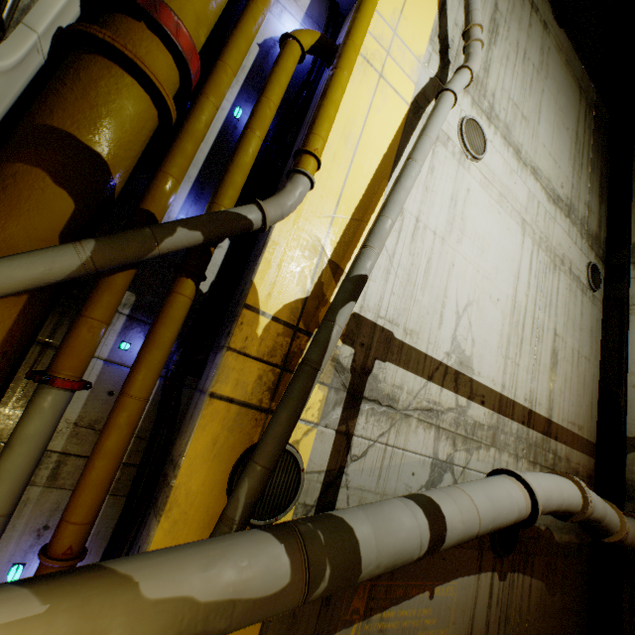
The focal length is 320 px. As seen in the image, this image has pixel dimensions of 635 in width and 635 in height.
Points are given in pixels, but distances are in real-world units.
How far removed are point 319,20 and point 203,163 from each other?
3.19m

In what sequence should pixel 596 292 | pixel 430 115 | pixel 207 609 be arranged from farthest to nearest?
pixel 596 292 > pixel 430 115 > pixel 207 609

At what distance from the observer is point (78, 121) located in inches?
95.5

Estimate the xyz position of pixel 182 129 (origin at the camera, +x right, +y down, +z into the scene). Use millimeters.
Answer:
(-1347, -1870, 3158)

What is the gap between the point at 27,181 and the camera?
224 cm

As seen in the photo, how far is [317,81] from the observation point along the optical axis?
457 cm

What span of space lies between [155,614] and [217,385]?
5.54ft

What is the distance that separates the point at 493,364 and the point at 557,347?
262cm

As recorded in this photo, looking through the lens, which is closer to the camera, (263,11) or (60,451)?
(60,451)

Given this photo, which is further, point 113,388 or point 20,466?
point 113,388

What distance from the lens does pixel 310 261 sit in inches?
148

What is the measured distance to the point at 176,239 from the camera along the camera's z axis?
261 centimetres

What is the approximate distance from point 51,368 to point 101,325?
0.46 m

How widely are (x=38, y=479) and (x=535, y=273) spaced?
8477 millimetres

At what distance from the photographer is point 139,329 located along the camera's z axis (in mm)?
3156

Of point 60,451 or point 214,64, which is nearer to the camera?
point 60,451

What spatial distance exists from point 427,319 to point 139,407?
3.88 meters

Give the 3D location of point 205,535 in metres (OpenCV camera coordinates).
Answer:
(-1.02, 2.00, 2.91)

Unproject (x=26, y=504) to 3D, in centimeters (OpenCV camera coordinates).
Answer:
(-240, 154, 262)

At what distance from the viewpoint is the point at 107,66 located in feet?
8.42

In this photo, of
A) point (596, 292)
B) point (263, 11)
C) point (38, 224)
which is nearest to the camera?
point (38, 224)

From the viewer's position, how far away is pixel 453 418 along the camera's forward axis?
495 cm

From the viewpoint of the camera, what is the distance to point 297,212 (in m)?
3.73
